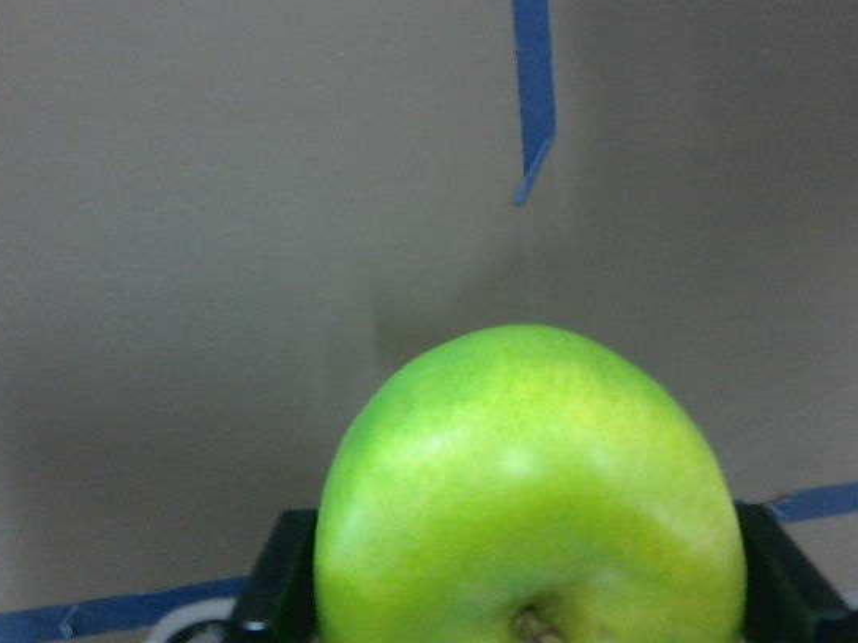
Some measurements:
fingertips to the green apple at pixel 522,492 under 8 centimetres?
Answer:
Yep
